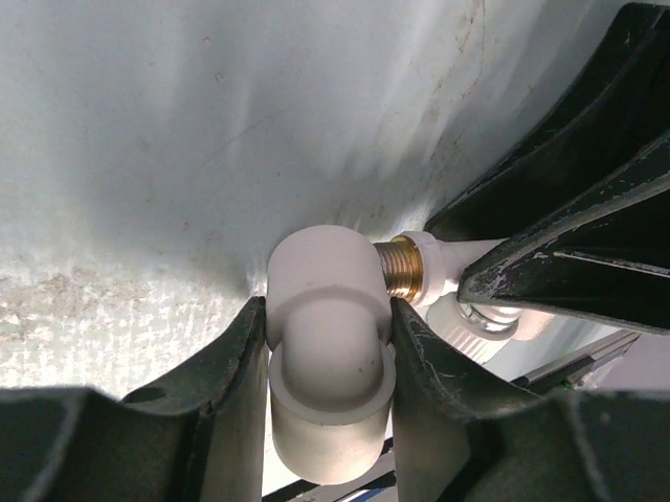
Is it the case that point (235,346) is closer to the camera than point (17,47)? Reply YES or NO. -> NO
Estimate the distance between the camera and point (478,266). -> The picture puts point (478,266) at a depth of 152 mm.
does point (648,98) exceed 300 mm in distance from the camera
Reply YES or NO. -> NO
What is the distance between the camera and point (156,227)? -> The distance between the lens and point (156,227) is 117 mm.
Tell me if point (400,149) is beyond 93 mm from the camera. Reply YES or NO. -> YES
What distance separates point (336,149) from the camera? -> Point (336,149) has a depth from the camera of 135 mm.
